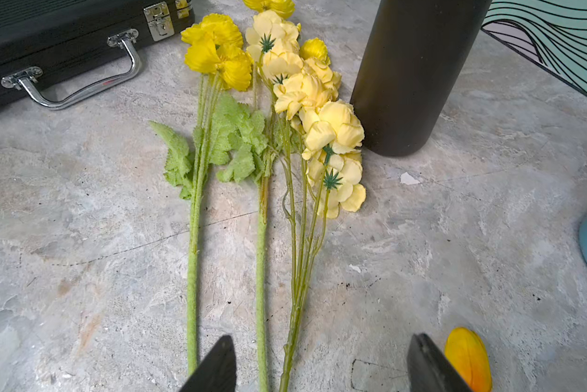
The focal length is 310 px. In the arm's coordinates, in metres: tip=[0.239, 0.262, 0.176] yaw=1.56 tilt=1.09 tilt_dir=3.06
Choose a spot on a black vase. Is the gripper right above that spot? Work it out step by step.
Black vase: at (433, 41)
Where the gripper would land: (289, 389)
Error right in the image ~ 0.096 m
Error up in the image ~ 0.212 m
Image right, in the arm's axes = (cos(yaw), sin(yaw)) = (cos(1.56), sin(1.56)) = (0.011, 1.000)
Image up, in the arm's axes = (-sin(yaw), cos(yaw)) = (-1.000, 0.011)
Move = error right * image right + error up * image up = 0.096 * (0.011, 1.000) + 0.212 * (-1.000, 0.011) = (-0.211, 0.098) m
Goal = tip + move = (0.239, 0.262) + (-0.211, 0.098) = (0.028, 0.360) m
Length of the move = sqrt((-0.211)**2 + 0.098**2) = 0.233 m
Lined up (within 0.02 m)? 0.233 >= 0.02, so no
